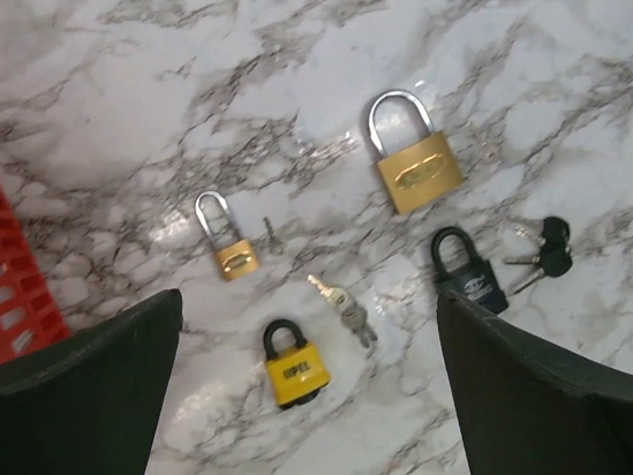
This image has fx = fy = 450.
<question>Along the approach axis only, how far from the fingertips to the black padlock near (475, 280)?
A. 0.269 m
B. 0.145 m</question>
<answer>B.</answer>
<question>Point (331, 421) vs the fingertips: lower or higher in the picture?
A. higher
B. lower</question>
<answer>B.</answer>
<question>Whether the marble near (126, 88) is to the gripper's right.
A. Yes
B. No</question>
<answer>B.</answer>
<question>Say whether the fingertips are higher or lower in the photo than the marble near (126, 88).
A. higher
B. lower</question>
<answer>B.</answer>
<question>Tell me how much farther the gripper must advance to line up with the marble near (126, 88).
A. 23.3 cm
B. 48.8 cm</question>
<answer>A.</answer>
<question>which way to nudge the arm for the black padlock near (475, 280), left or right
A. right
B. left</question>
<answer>A.</answer>
